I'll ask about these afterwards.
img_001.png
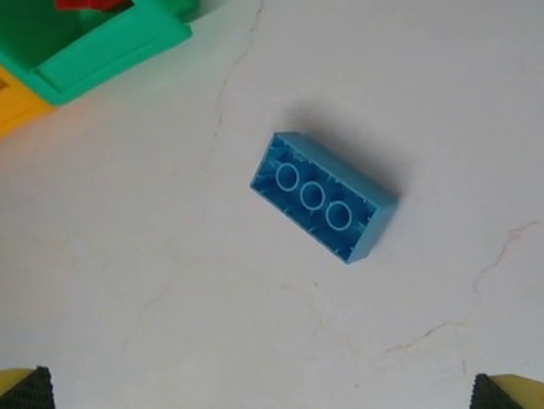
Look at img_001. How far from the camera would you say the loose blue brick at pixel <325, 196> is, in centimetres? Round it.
27 cm.
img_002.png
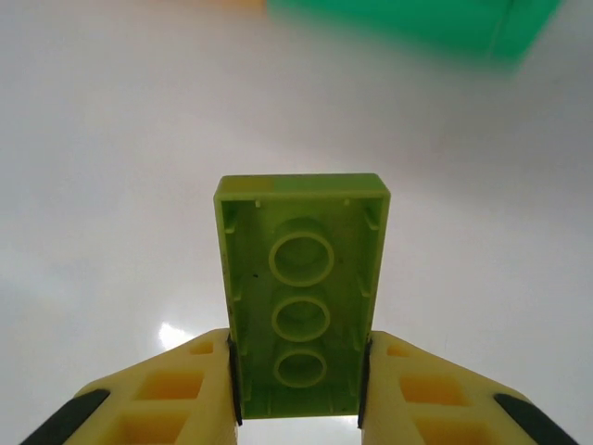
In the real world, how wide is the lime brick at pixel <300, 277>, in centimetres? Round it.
3 cm.
